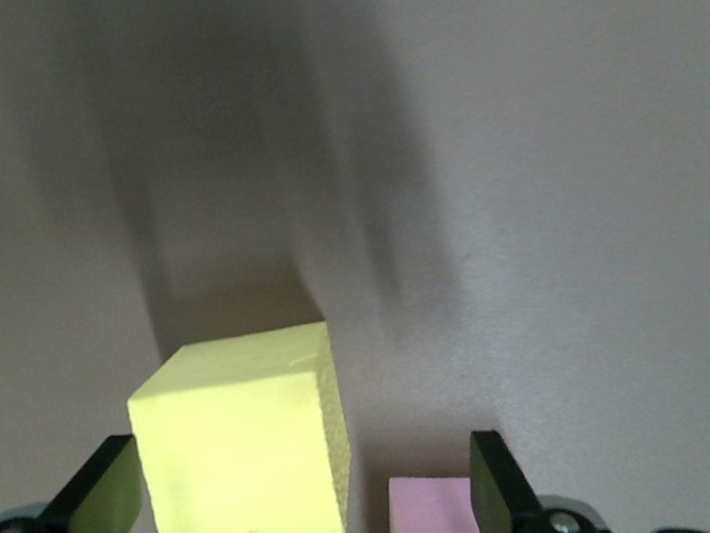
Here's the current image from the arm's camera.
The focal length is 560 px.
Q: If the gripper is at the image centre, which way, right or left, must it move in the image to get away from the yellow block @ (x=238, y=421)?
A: right
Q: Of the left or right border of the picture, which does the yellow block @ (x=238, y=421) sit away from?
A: right
